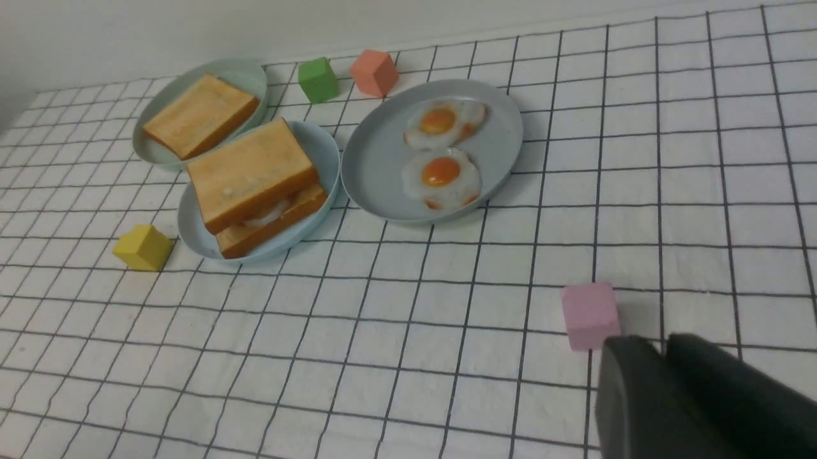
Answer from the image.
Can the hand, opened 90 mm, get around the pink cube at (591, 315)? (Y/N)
Y
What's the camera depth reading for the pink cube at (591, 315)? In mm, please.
392 mm
